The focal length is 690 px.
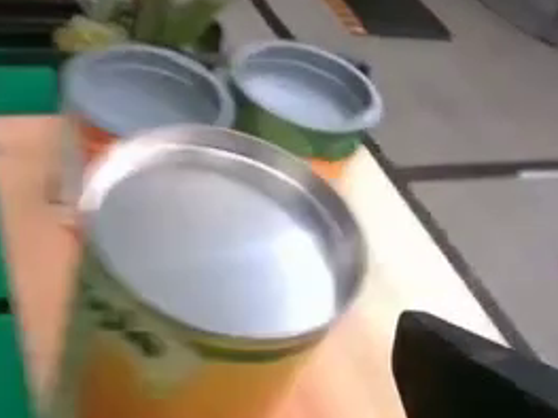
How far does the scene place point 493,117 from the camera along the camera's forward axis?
2.517m

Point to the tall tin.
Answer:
(194,334)

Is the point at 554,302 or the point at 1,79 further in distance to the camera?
the point at 554,302

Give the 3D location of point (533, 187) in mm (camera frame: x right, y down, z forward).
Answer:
(733, -59, 2243)

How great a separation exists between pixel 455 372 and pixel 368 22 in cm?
283.7

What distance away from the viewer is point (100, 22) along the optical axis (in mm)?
554

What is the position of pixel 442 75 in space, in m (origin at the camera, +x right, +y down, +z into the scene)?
(0.559, -0.474, 2.651)

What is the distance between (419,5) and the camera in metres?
3.078

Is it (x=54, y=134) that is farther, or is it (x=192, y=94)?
(x=54, y=134)

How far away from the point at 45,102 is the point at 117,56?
331 mm

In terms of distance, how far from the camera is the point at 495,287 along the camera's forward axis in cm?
181.5

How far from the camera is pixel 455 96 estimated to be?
8.358 ft

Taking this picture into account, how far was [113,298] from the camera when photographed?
0.488ft

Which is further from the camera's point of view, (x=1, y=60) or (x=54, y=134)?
(x=1, y=60)

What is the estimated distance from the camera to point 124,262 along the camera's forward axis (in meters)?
0.148

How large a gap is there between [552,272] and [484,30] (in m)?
1.436

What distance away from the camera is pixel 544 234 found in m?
2.066
